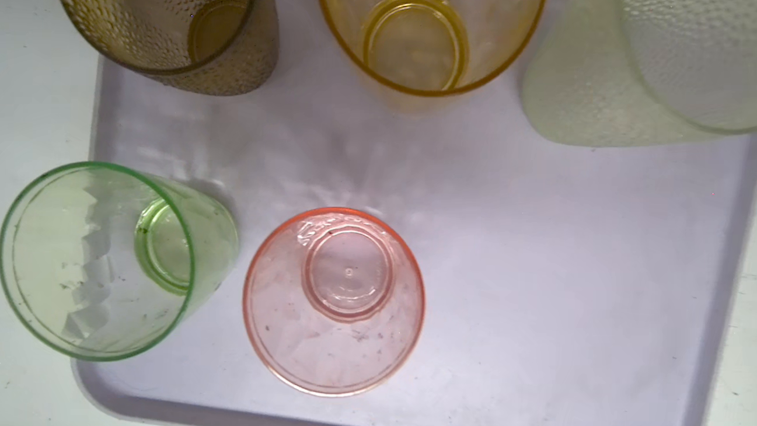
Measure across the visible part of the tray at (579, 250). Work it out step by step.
Real size ≈ 39.0 cm
Edges: (92, 151), (742, 242)
Size in the image = √((742 − 92)² + (242 − 151)²) = 656 px
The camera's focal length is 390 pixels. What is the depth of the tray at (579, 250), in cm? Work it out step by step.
Depth = focal length × real size ÷ size in the image = 390 × 39.0 ÷ 656 = 23.2 cm
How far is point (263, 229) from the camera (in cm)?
23.2
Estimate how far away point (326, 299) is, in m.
0.233
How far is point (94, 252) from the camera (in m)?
0.195
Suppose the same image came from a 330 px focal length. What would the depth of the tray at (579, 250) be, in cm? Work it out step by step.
Depth = focal length × real size ÷ size in the image = 330 × 39.0 ÷ 656 = 19.6 cm
